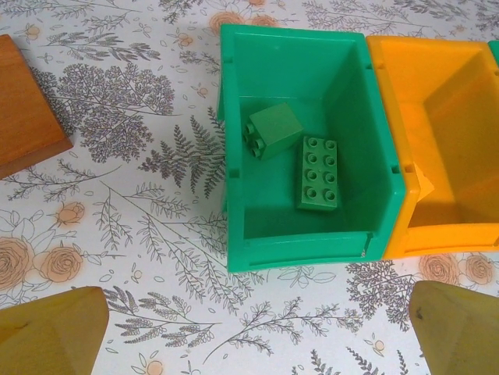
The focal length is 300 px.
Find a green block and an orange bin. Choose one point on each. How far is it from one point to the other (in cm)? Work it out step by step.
Green block: pixel (274, 129), depth ≈ 26.0 cm
Orange bin: pixel (439, 85), depth ≈ 30.5 cm
Offset in the image plane ≈ 17.9 cm
Depth offset = 30.5 - 26.0 = 4.5 cm
Total distance = √(offset in the image plane² + depth offset²) = √(17.9² + 4.5²) = 18.5 cm
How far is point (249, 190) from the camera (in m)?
0.27
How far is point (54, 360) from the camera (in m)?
0.07
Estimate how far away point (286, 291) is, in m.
0.25
